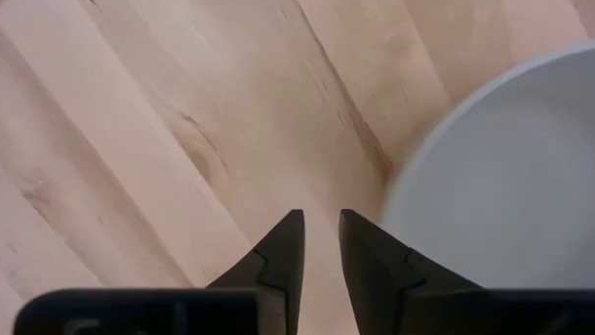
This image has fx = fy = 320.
The camera sees the spot at [131, 143] at a depth of 16.7 cm.
The spot at [231, 175] is farther from the camera than the spot at [512, 297] by 13.6 cm.
The camera is separated from the spot at [214, 231] by 18.0 cm.
In camera coordinates, the spot at [162, 252] has a depth of 18.1 cm.
